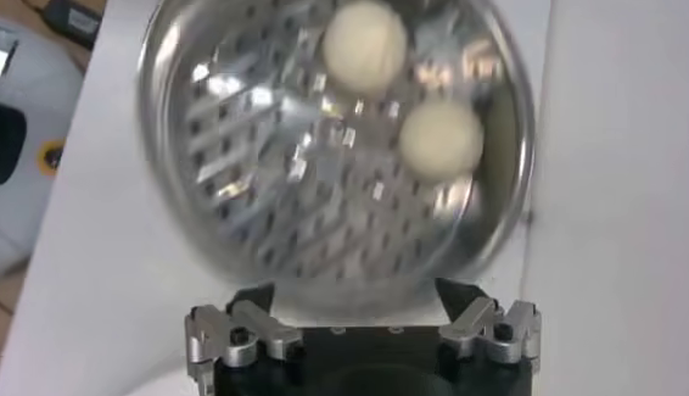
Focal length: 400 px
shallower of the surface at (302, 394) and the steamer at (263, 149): surface at (302, 394)
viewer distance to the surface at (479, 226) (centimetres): 32
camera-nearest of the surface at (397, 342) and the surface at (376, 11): surface at (397, 342)
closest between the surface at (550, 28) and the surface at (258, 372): surface at (258, 372)
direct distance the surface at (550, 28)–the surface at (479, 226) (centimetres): 45
